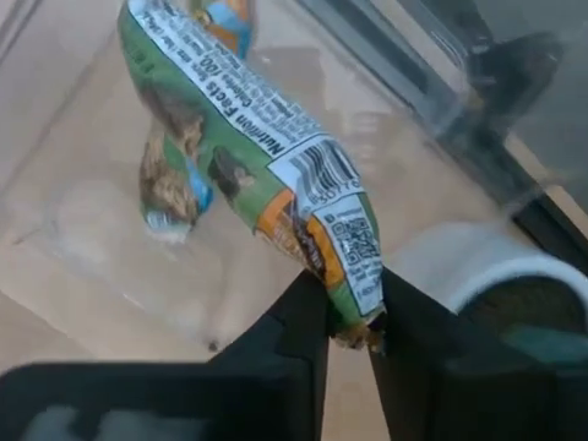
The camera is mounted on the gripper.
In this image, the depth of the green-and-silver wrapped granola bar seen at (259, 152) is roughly eight centimetres.
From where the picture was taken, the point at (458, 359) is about six centimetres away.
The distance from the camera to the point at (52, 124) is twenty-one centimetres.
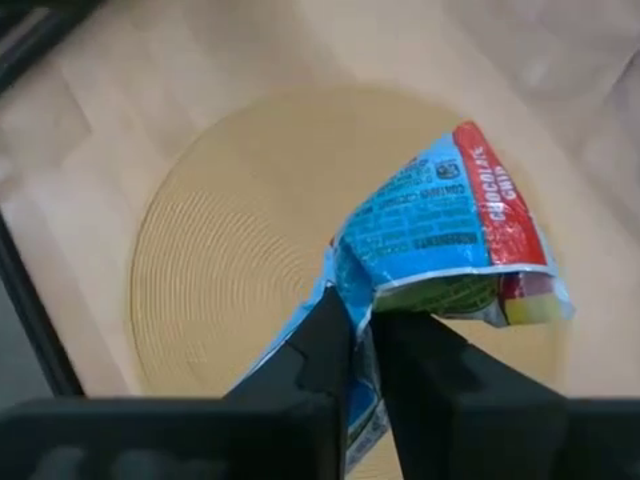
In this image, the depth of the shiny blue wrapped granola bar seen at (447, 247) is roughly nine centimetres.
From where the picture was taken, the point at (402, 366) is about eight centimetres away.
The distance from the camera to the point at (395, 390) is nine centimetres.
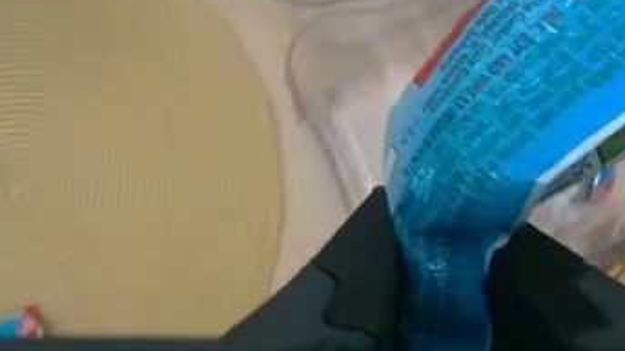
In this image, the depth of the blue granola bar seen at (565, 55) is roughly eight centimetres.
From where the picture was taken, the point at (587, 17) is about eight centimetres away.
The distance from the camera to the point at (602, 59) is seven centimetres.
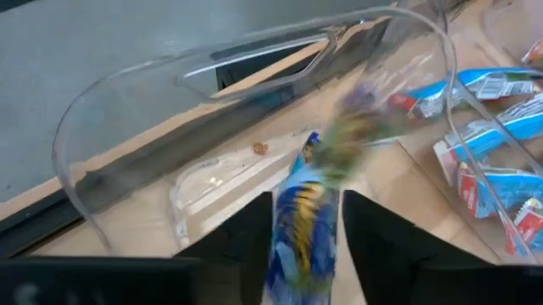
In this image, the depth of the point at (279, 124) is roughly twenty-two centimetres.
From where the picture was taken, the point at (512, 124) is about twenty-one centimetres away.
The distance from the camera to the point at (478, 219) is twenty-one centimetres.
